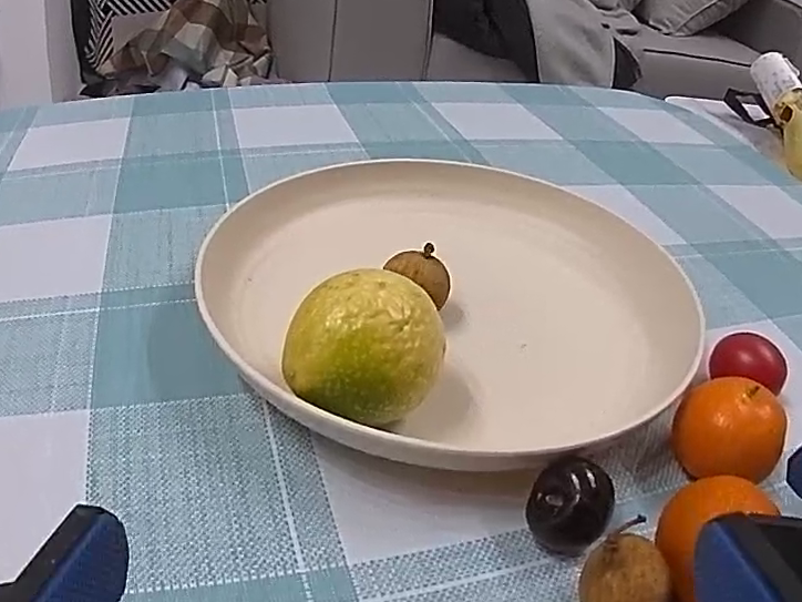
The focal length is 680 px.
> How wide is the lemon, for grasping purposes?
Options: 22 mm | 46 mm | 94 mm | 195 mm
46 mm
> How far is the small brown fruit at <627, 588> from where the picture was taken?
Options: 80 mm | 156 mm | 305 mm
156 mm
